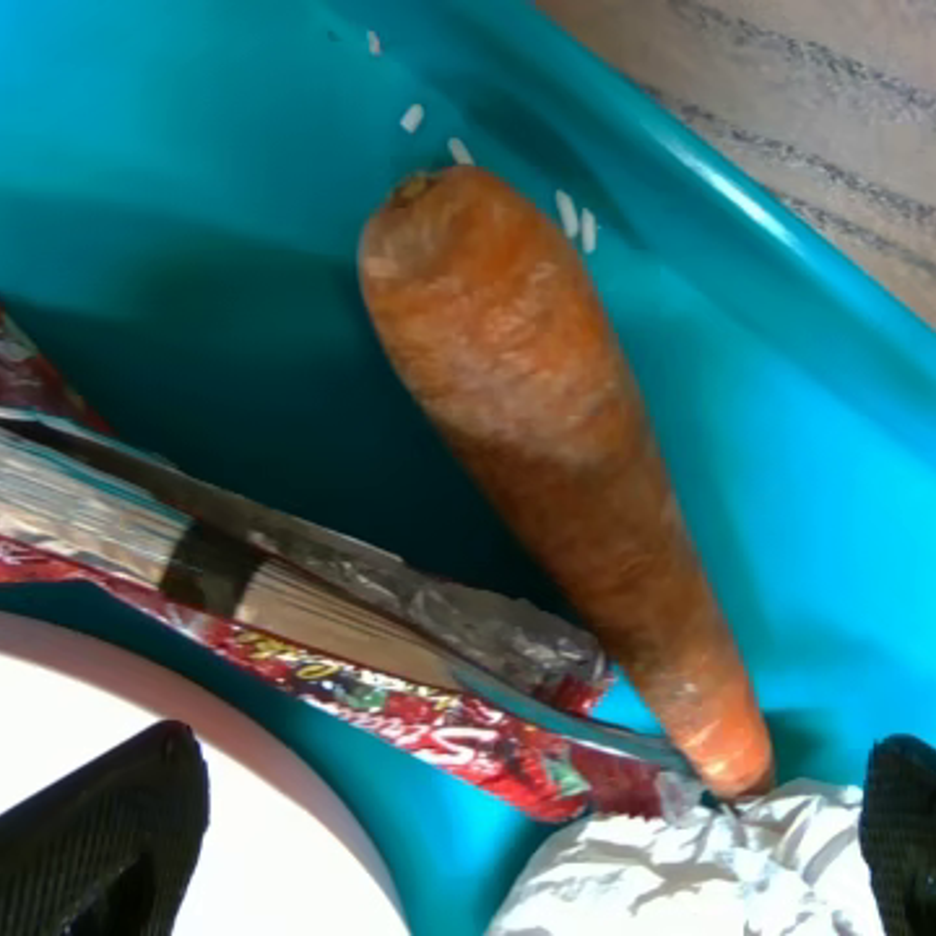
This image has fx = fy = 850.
Is it at most 2.1 in in a straight line from the gripper's fingertips to the teal tray @ (x=146, y=152)? Answer in JSON. Answer: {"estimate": false}
Is the teal tray @ (x=146, y=152) down or up from the red snack wrapper @ (x=422, y=659), going by the image? Answer in JSON. Answer: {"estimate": "up"}
Is the red snack wrapper @ (x=422, y=659) positioned on the right or on the left of the teal tray @ (x=146, y=152), as seen in the image? Answer in JSON. Answer: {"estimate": "right"}
